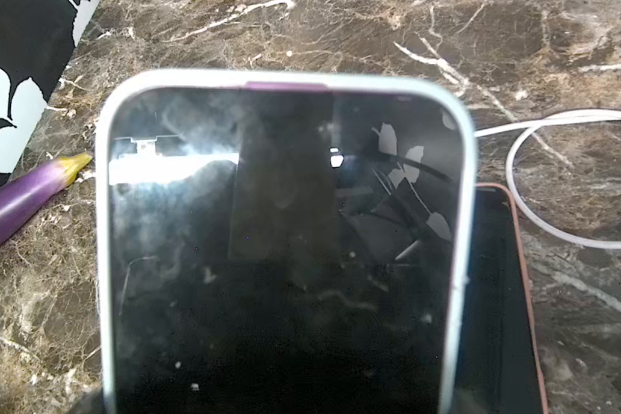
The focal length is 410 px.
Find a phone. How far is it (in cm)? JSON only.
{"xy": [224, 145], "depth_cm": 7.7}
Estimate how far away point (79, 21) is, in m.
0.638
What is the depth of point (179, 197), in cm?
7.8
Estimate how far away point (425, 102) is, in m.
0.075
